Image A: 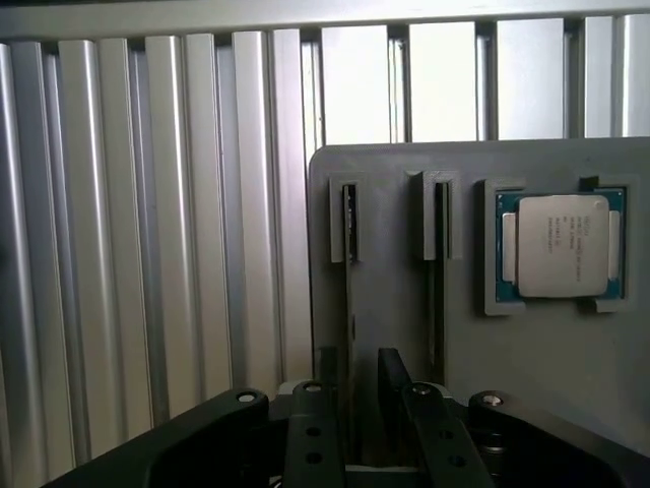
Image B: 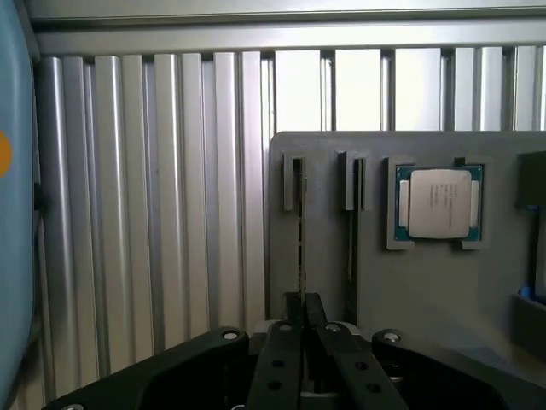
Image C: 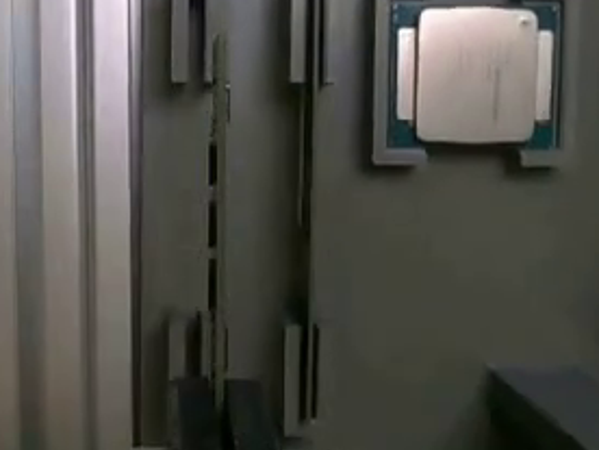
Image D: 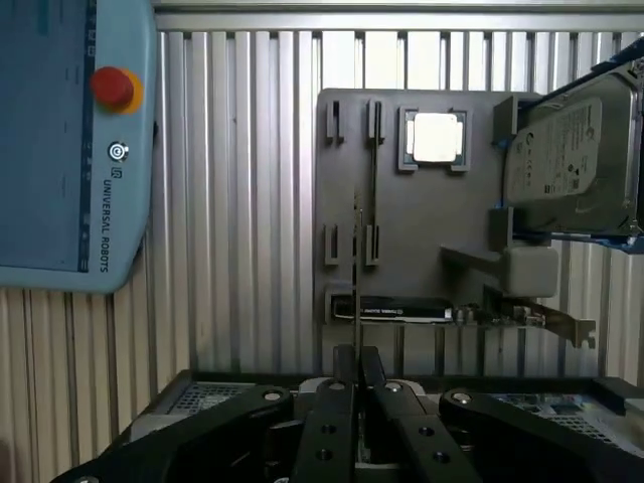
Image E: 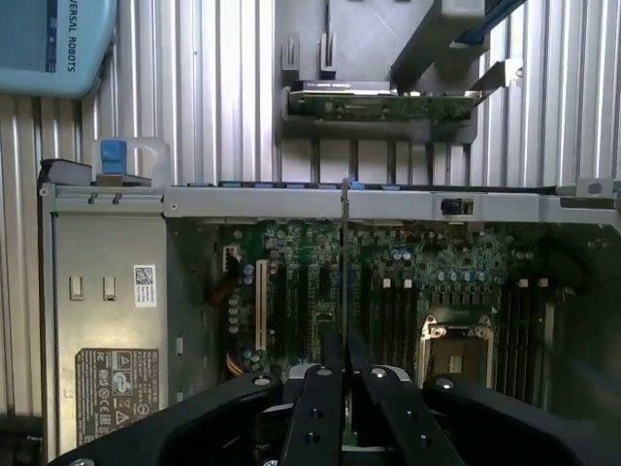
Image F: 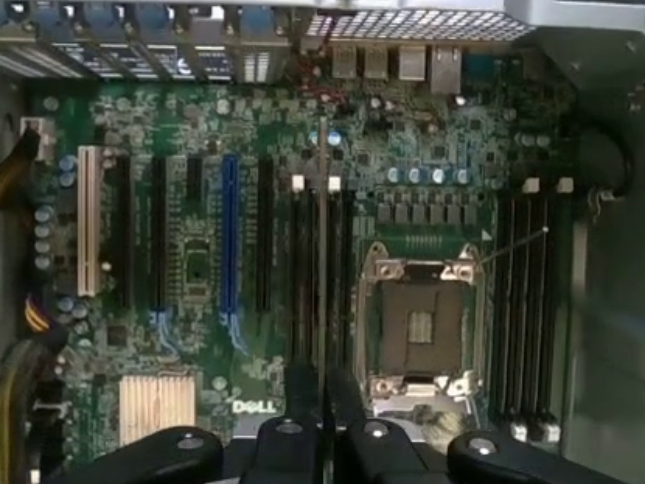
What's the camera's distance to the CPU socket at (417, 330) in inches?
15.0
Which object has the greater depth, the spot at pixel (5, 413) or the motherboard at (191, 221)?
motherboard at (191, 221)
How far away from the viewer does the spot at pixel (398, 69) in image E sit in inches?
14.2
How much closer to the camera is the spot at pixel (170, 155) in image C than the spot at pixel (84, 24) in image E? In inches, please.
2.2
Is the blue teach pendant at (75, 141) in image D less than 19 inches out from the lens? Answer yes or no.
yes
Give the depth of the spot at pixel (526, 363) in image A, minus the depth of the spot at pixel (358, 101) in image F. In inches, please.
-7.1
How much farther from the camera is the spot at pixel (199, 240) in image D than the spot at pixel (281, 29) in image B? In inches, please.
6.0
